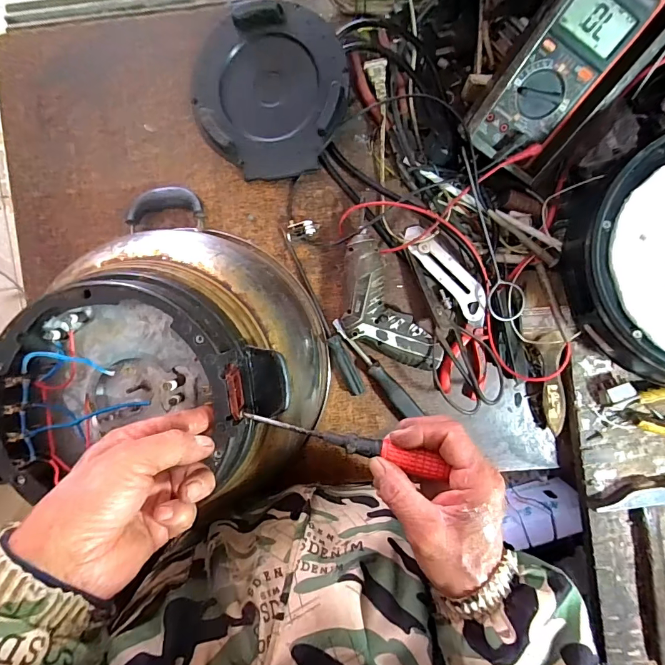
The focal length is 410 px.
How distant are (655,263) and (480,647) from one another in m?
0.381

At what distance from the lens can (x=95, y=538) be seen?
0.759 feet

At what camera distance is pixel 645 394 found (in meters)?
0.466

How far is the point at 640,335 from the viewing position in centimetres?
38.9

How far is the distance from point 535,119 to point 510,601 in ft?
1.481

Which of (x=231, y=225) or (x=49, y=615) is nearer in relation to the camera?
(x=49, y=615)

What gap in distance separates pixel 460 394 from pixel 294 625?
1.048ft

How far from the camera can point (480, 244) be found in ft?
1.641

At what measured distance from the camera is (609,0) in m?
0.383

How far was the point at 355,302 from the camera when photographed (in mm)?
474

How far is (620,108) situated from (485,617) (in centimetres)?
51.6

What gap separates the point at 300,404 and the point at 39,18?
59.8 centimetres

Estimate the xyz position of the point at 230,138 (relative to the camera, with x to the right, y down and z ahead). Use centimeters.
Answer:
(-12.3, -23.3, 49.3)

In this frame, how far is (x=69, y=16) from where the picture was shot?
0.528 meters

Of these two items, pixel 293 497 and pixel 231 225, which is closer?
pixel 293 497

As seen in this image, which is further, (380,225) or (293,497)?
(380,225)

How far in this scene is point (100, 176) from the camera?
1.694ft

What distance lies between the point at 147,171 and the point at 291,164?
7.21 inches

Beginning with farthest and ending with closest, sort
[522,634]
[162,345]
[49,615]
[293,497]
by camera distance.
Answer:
[293,497] → [162,345] → [522,634] → [49,615]

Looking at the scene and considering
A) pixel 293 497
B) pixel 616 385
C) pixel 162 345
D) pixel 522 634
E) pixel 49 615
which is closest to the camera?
pixel 49 615

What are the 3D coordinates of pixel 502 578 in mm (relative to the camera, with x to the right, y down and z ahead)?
(114, 166, 278)

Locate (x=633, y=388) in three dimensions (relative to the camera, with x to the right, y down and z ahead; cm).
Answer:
(33.6, 6.2, 45.9)

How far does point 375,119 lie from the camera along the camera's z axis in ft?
1.615
